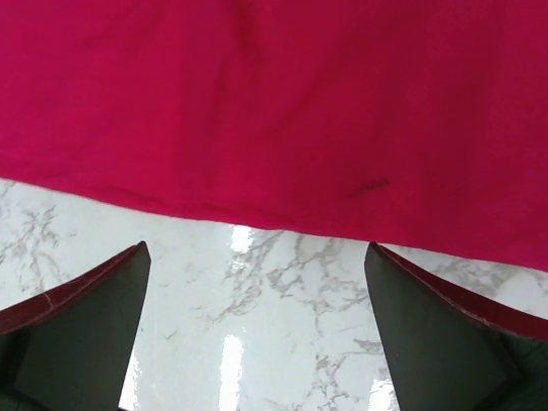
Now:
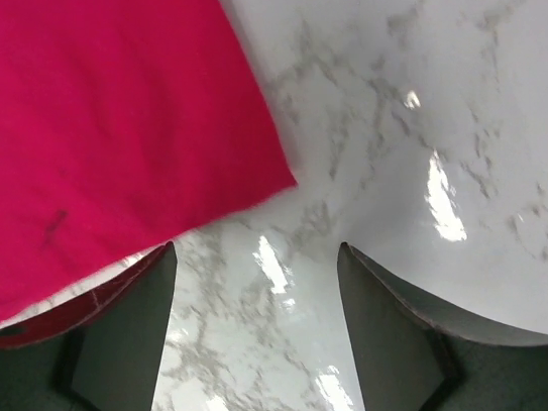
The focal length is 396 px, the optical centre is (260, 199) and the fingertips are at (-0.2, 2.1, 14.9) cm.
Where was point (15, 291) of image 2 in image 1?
[287, 213]
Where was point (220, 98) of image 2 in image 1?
out of view
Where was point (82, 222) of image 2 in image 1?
[399, 198]
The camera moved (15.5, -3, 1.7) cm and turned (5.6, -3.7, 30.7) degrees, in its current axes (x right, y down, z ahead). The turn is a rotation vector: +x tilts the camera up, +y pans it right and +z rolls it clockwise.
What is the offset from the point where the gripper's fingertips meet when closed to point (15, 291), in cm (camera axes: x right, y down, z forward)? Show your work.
Same point in image 1: (287, 213)
Lens distortion: small
With the camera's turn undone = (287, 213) rotated by (-5.6, 3.7, -30.7) degrees = (326, 228)
Parallax in x = 326 - 15 = 311 px
Pixels from centre = 326 - 260 = 66 px
Depth = (focal length * move right - pixels from centre * move ahead) / parallax = (396 * 15.5 - 66 * 1.7) / 311 = (6138 - 112.2) / 311 = 6025.8 / 311 = 19.4 cm
Right of the camera ≈ -12.2 cm
Down from the camera ≈ 4.5 cm
Offset = (right, down, depth) - fingertips = (-12.2, 4.5, 19.4) - (-0.2, 2.1, 14.9) = (-12.0, 2.4, 4.5) cm
Between the fingers? no
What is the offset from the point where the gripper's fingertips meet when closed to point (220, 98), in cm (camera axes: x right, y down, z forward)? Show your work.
Same point in image 1: out of view, so can't triangulate
Depth by eye ≈ 14.3 cm
Right of the camera = (x - centre x) * depth / focal length = (220 - 260) * 14.3 / 396 = -1.4 cm
Down from the camera = (y - centre y) * depth / focal length = (98 - 199) * 14.3 / 396 = -3.6 cm
Offset = (right, down, depth) - fingertips = (-1.4, -3.6, 14.3) - (-0.2, 2.1, 14.9) = (-1.2, -5.7, -0.6) cm
Between the fingers? no
